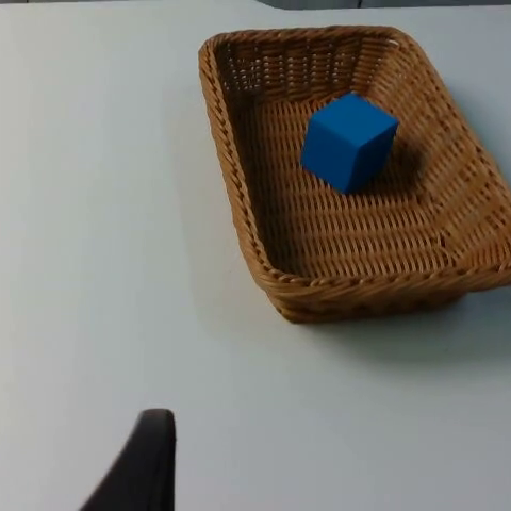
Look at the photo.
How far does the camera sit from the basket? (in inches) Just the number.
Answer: 18.4
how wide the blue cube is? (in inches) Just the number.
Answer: 3.0
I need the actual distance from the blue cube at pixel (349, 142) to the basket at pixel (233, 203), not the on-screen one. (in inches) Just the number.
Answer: 4.5
